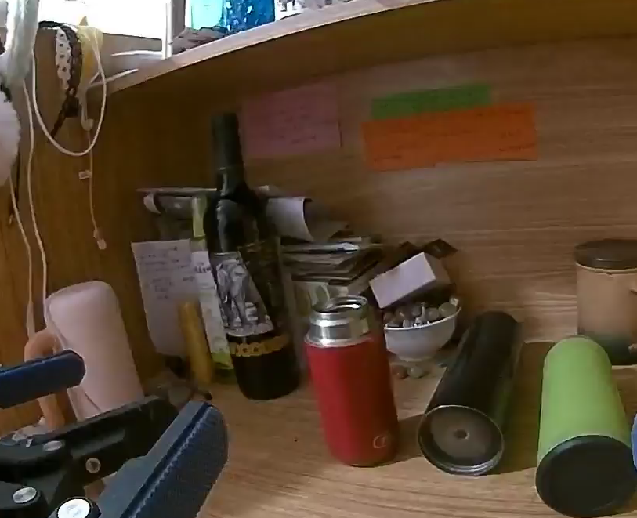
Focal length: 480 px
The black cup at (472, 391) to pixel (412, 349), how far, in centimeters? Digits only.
18.2
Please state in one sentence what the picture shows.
The picture shows a wooden desk or shelf holding a dark bottle, several tumblers, a white bowl and a stack of papers, with part of a gripper in the lower left corner.
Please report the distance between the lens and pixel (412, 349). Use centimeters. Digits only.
51.5
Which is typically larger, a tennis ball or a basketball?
A basketball.
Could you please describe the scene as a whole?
Several containers are arranged on a wooden surface, including an upright red one and black and green ones lying on their sides. Behind them are a dark bottle with a label, a white bowl filled with small round objects, and a pile of papers. Coloured notes are attached to the wooden back panel, and white cords hang on the left.
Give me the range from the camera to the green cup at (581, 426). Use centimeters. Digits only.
24.4
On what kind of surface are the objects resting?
The objects are resting on a light brown wooden surface.
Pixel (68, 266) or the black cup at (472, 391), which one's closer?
black cup at (472, 391)
